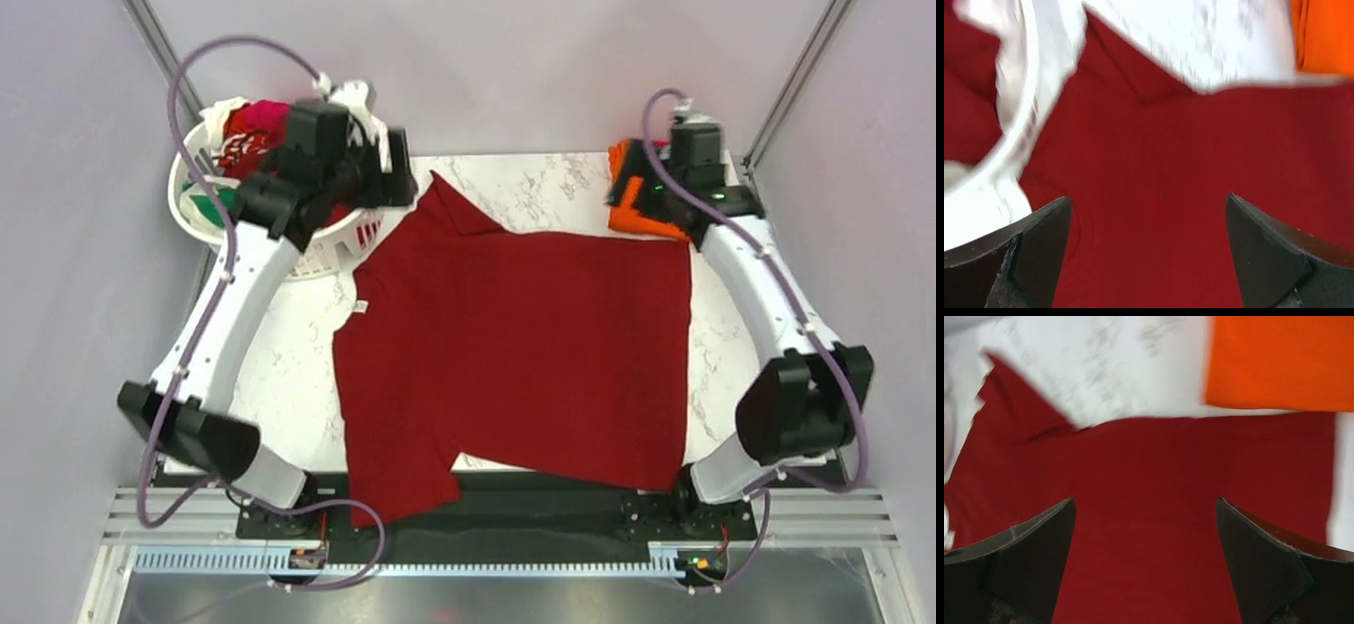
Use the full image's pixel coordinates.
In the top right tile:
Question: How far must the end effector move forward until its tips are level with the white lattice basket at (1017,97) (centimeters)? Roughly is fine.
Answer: 18 centimetres.

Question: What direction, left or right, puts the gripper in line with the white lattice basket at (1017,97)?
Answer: Left.

